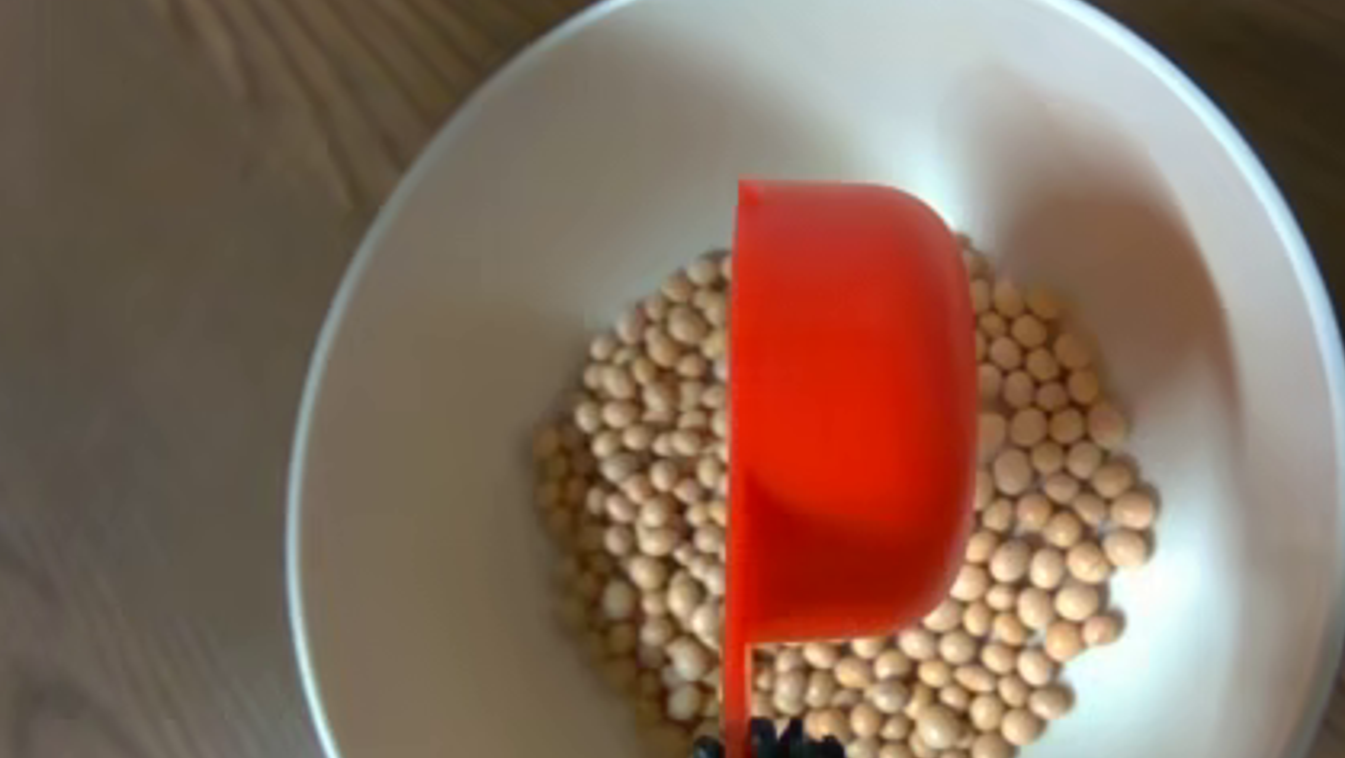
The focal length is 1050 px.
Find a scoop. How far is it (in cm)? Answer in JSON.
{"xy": [849, 271], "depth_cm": 11.8}
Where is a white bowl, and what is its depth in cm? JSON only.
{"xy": [826, 59], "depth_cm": 17.5}
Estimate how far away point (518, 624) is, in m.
0.216
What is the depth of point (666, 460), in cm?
22.1
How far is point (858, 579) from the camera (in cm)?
11.4
